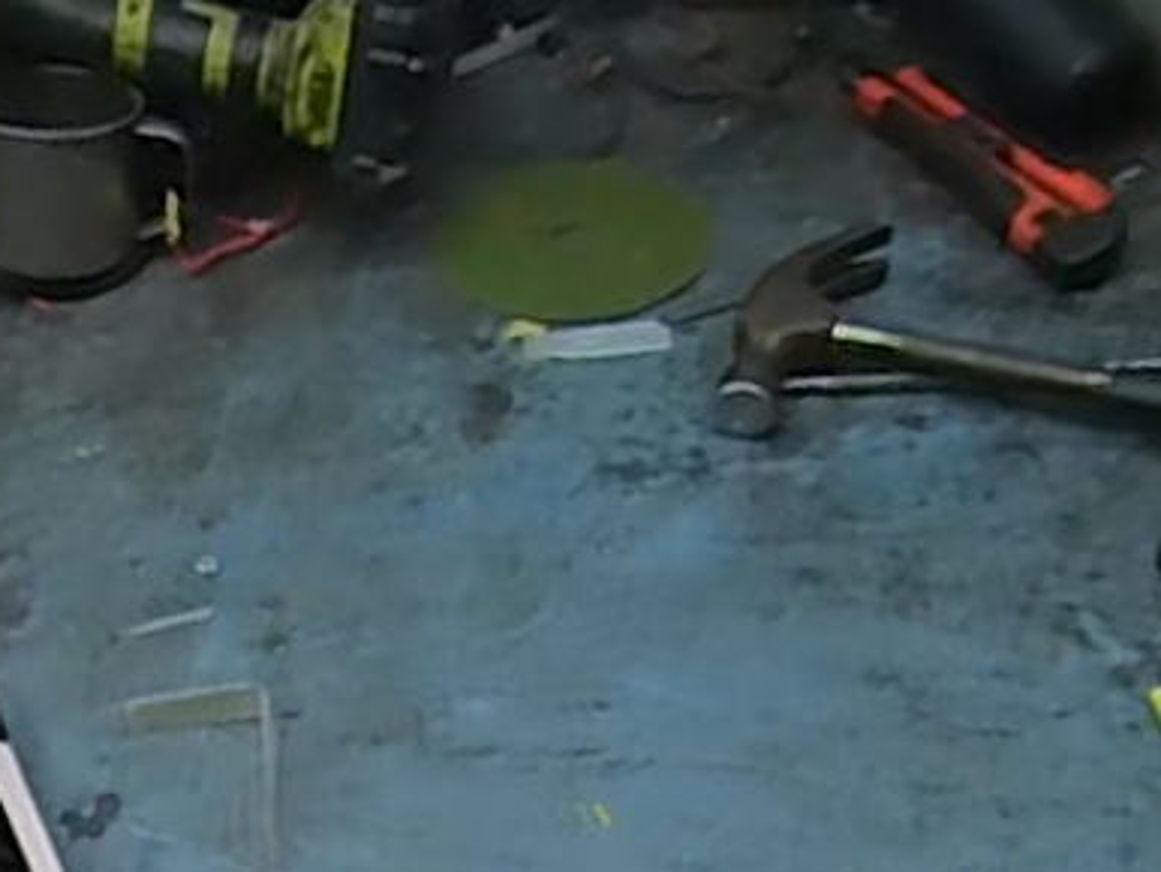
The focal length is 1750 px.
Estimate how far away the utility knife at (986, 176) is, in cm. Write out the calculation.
Opposite edges: (861, 70), (1109, 274)
Physical size parallel to the image plane ≈ 12.3 cm
Size in pixels = √((1109 − 861)² + (274 − 70)²) = 321 px
Depth = focal length × physical size / size in pixels = 1750 × 12.3 / 321 = 67.1 cm
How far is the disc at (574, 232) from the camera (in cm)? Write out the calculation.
Opposite edges: (435, 251), (712, 232)
Physical size parallel to the image plane ≈ 10.8 cm
Size in pixels = √((712 − 435)² + (251 − 232)²) = 278 px
Depth = focal length × physical size / size in pixels = 1750 × 10.8 / 278 = 68.0 cm
